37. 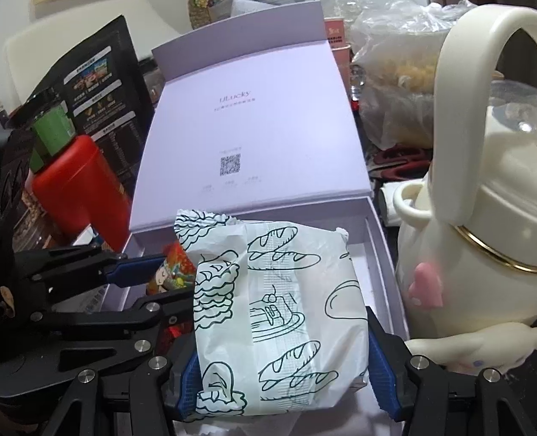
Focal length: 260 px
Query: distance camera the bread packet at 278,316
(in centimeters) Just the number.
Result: 8.6
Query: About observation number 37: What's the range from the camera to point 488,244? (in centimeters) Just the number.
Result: 6.4
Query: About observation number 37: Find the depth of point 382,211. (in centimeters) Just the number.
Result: 22.7
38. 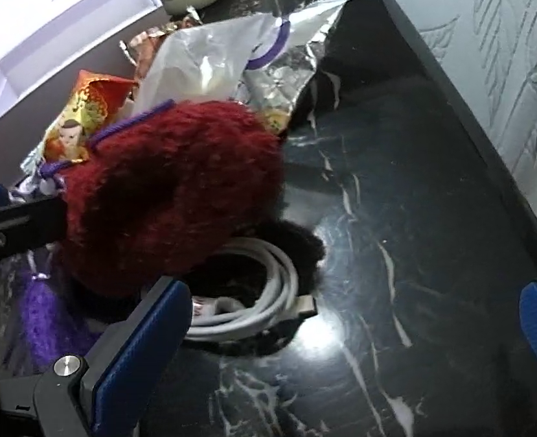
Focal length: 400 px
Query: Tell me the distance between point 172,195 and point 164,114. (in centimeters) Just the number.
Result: 2.8
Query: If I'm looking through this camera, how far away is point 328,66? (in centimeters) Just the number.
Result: 24.9
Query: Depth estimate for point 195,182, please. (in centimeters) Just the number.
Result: 13.5
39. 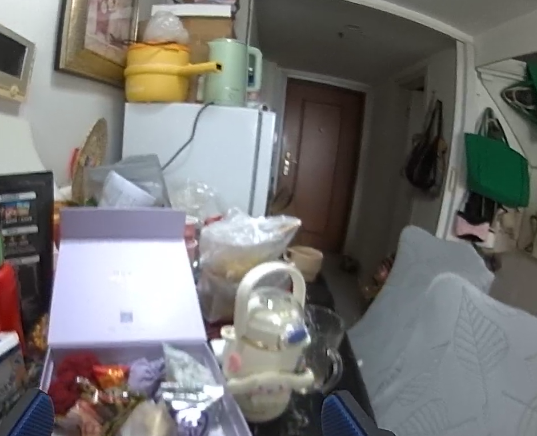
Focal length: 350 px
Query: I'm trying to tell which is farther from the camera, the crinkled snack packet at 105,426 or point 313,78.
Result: point 313,78
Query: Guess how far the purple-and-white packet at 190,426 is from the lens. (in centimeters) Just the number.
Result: 28.9
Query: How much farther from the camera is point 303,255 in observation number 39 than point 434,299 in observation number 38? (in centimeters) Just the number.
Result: 77.7
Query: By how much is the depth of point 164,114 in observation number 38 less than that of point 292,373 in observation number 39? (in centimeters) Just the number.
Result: 24.0
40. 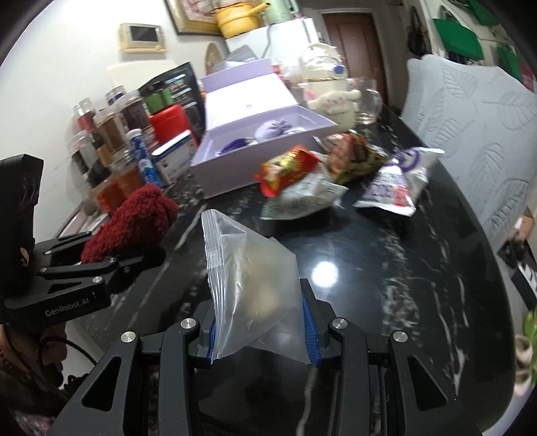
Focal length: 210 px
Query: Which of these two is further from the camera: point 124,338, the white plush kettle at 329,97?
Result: white plush kettle at 329,97
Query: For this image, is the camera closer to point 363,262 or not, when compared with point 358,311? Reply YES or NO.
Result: NO
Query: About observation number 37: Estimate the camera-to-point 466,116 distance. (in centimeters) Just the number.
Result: 4.9
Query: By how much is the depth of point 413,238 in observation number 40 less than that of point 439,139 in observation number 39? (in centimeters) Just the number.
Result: 193.3
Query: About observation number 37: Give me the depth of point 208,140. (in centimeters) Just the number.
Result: 24.1
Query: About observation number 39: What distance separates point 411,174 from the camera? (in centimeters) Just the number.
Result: 222.8
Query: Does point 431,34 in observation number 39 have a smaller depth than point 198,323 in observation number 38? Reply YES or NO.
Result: NO
